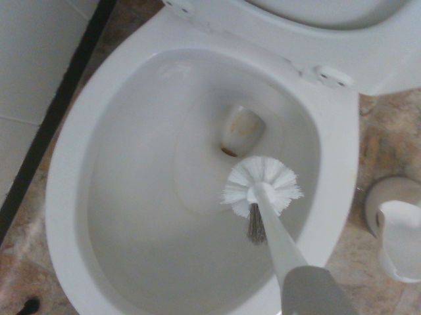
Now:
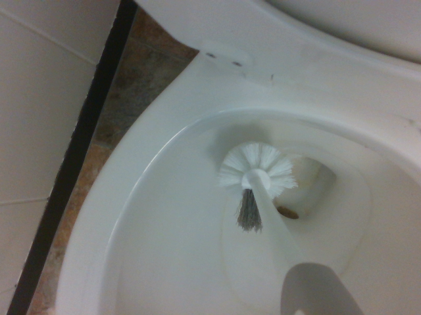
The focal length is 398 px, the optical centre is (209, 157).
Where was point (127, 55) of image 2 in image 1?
[114, 16]
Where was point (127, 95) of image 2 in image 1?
[112, 49]
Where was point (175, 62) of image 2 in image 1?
hidden
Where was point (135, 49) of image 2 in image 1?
[121, 12]
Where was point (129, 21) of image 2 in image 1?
out of view
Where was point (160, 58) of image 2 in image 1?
[141, 21]
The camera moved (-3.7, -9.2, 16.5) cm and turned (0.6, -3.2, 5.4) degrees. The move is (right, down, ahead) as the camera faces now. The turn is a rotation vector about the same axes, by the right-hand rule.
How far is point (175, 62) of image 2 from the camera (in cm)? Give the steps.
Same point in image 1: hidden, so can't triangulate
Depth by eye ≈ 68.0 cm
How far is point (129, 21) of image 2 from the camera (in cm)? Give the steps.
Same point in image 1: out of view, so can't triangulate
Depth by eye ≈ 68.3 cm
